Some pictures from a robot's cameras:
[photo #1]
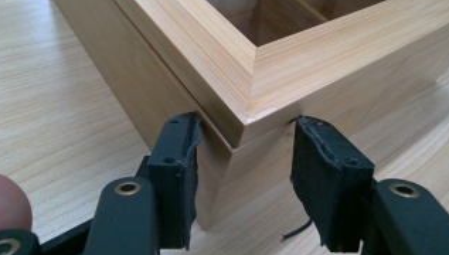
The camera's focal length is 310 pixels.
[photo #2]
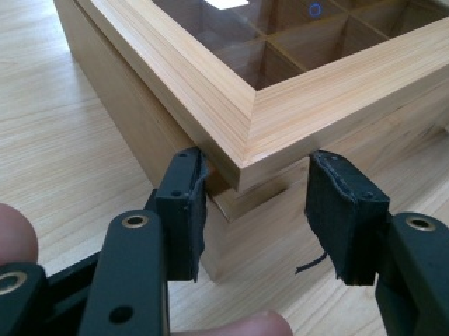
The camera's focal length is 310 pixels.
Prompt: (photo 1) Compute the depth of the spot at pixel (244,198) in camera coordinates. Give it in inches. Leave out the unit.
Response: 5.8

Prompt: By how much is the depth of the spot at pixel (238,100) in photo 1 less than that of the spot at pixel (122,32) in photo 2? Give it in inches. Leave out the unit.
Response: 1.3

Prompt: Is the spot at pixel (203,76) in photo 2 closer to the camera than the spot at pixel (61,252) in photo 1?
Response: no

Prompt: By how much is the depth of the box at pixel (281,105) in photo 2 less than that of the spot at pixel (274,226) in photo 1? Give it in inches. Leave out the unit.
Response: 2.7

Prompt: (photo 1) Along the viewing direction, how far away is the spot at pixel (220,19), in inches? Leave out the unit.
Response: 4.0

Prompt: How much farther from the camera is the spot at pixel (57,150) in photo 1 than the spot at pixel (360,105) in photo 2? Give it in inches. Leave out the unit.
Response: 2.7

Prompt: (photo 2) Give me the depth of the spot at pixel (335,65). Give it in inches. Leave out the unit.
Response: 4.2

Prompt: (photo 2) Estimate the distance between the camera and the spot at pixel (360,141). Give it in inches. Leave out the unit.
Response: 5.1

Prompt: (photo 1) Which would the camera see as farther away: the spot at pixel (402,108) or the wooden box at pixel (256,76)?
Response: spot at pixel (402,108)

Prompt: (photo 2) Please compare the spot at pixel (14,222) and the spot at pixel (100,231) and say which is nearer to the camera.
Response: spot at pixel (14,222)

